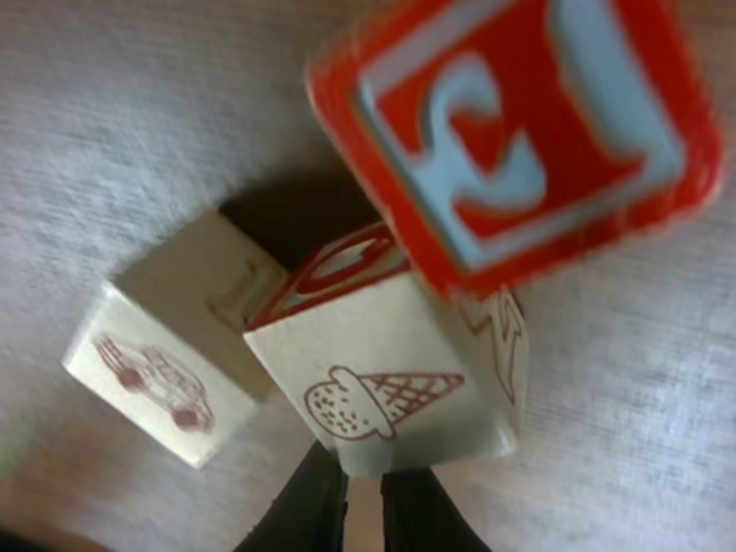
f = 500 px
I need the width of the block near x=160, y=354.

Something like 3.0 centimetres.

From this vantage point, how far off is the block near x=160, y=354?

I'd estimate 7.8 centimetres.

